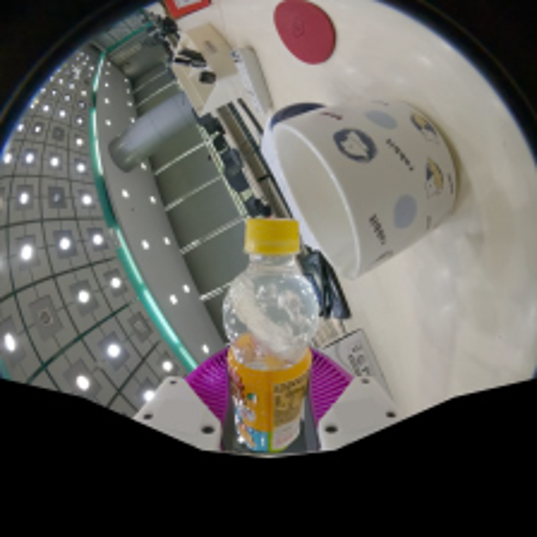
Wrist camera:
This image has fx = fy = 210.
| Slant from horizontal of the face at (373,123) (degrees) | 89 |
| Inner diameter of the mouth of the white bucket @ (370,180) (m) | 0.089 |
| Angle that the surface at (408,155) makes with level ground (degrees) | 89 |
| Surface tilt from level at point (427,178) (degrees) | 89 |
